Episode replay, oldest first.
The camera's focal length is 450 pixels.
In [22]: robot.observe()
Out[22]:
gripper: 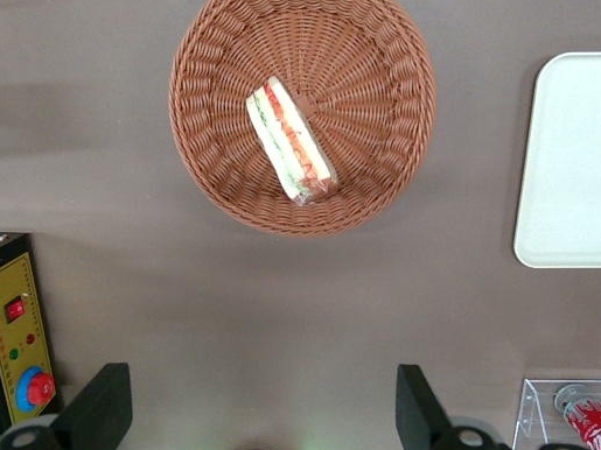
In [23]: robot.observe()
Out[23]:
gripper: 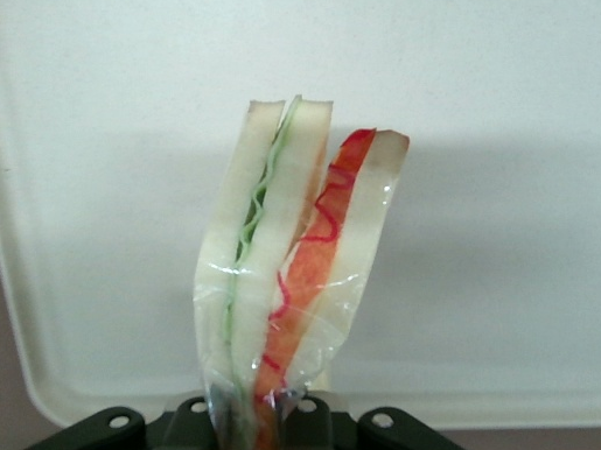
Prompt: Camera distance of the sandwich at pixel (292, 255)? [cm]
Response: 13.2 cm

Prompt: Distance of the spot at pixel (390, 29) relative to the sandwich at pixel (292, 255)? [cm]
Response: 14.1 cm

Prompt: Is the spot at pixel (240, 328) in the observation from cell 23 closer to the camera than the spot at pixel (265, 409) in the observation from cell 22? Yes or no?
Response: yes

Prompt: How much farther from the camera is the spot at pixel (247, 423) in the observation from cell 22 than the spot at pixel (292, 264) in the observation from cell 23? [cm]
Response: 56.8 cm

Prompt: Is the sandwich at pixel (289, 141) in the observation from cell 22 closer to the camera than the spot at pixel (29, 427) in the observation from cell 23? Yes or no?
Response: no

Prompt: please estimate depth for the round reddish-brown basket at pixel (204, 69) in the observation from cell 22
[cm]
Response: 51.6 cm

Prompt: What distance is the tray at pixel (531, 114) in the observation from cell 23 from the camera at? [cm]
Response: 22.9 cm

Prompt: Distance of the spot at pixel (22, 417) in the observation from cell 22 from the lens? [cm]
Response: 59.4 cm

